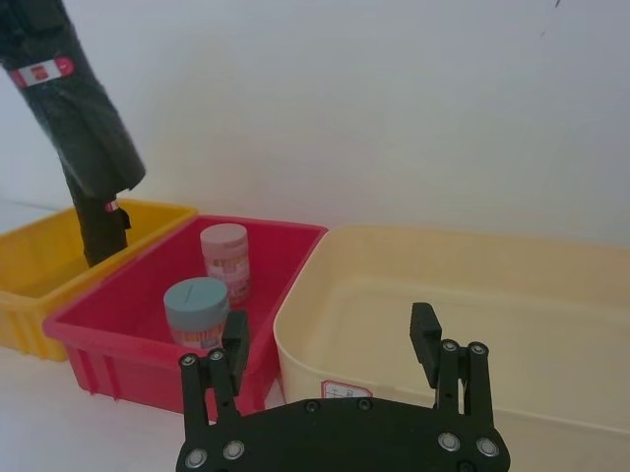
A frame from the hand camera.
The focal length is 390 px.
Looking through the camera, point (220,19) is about 44.8cm away.
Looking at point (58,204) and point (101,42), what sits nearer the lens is point (101,42).
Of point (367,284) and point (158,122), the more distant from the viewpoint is point (158,122).
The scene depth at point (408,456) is 9.9cm.
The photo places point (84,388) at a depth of 32.4cm.
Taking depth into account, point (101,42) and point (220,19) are 19.7cm apart.
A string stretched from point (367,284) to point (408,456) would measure 37.2cm.
